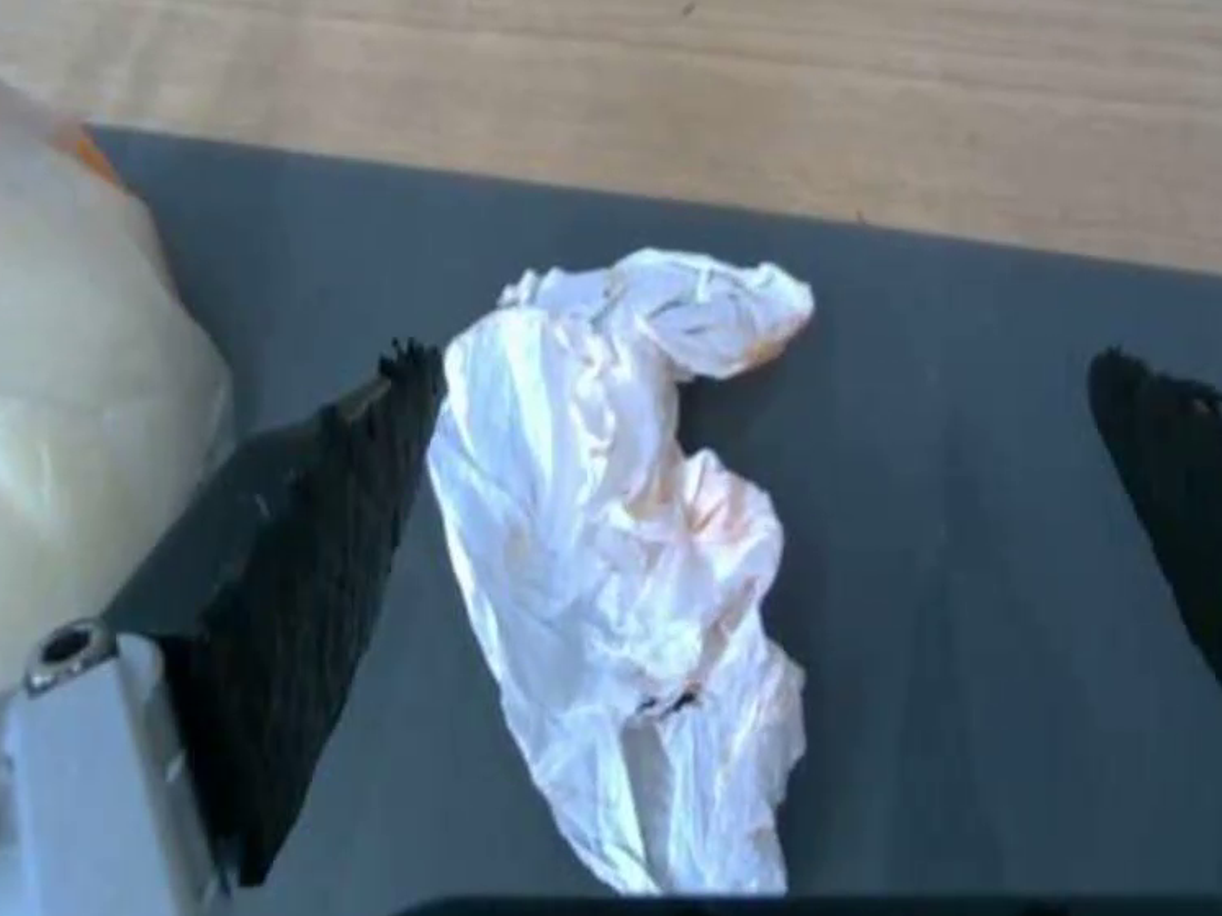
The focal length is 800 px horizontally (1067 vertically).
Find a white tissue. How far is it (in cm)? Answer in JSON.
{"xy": [615, 558], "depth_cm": 13.8}
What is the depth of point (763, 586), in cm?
13.4
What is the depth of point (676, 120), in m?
0.20
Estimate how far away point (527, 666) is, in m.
0.14
